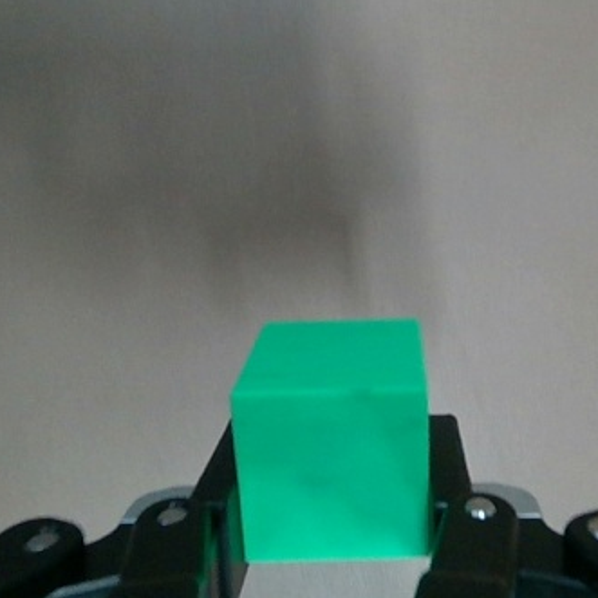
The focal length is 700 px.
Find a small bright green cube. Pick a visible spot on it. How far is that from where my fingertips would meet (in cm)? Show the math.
Where the fingertips would meet: pixel (343, 452), depth ≈ 16.4 cm
Small bright green cube: pixel (331, 394), depth ≈ 12.1 cm
Forward = object depth - fingertip depth = 12.1 - 16.4 = -4.3 cm
Right of the fingertips ≈ 0.1 cm
Down from the fingertips ≈ -2.6 cm
Distance = √(forward² + right² + down²) = √((-4.3)² + 0.1² + (-2.6)²) = 5.0 cm
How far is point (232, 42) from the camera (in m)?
0.236
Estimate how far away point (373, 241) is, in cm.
24.4
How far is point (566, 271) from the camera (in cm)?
25.5
